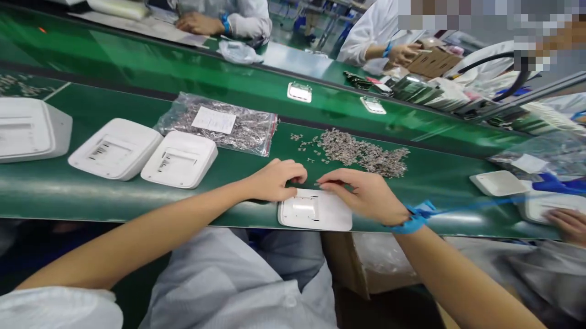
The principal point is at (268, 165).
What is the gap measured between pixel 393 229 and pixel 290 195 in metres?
0.147

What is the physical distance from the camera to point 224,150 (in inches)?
12.57

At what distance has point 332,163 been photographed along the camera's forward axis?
38.0 cm

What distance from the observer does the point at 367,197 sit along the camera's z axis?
0.199m

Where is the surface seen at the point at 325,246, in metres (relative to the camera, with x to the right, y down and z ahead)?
(0.202, 0.381, 0.510)

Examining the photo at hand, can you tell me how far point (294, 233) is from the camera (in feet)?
1.640

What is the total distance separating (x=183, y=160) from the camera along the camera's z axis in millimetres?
262

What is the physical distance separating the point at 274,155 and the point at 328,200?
19.8cm

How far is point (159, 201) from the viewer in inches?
9.69

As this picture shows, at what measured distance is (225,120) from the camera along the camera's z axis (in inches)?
12.89

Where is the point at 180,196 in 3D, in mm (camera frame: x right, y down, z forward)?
(-159, 74, 260)

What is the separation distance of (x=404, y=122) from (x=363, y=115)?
1.123ft

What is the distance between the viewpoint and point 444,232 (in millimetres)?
373

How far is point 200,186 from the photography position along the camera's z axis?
0.912 feet

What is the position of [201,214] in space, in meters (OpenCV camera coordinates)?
(-0.099, 0.097, 0.213)
